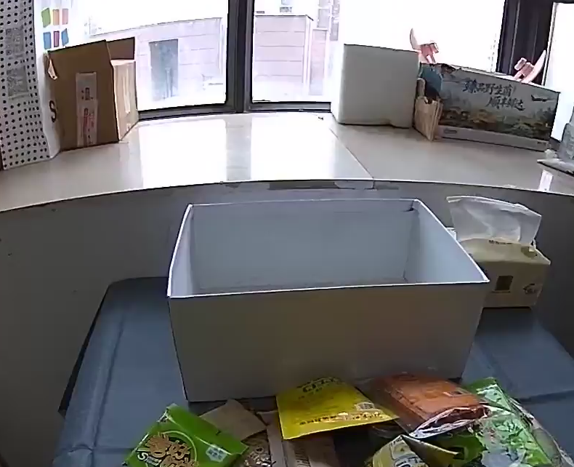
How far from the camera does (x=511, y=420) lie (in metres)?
0.294

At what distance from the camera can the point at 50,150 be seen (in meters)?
0.780

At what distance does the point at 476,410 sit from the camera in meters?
0.272

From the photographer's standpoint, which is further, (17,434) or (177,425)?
(17,434)

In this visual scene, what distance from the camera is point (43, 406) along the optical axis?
2.276 feet

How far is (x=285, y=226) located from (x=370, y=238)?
112 millimetres

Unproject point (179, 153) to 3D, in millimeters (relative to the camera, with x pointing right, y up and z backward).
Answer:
(-179, 139, -731)

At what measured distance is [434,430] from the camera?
256 mm

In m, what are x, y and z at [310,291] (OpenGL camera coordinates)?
(0.019, -0.048, -0.366)

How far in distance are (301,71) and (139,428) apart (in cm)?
94.8

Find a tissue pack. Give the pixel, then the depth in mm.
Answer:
[506, 262], 515 mm

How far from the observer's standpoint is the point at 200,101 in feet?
3.584

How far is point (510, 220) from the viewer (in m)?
0.534

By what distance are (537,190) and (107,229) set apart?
0.641m

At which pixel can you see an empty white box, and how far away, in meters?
(322, 302), 0.372 meters

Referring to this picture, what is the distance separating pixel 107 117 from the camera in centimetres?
82.2

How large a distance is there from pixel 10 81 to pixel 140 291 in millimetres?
518

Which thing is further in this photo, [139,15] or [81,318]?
[139,15]

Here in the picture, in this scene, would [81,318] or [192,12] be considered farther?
[192,12]
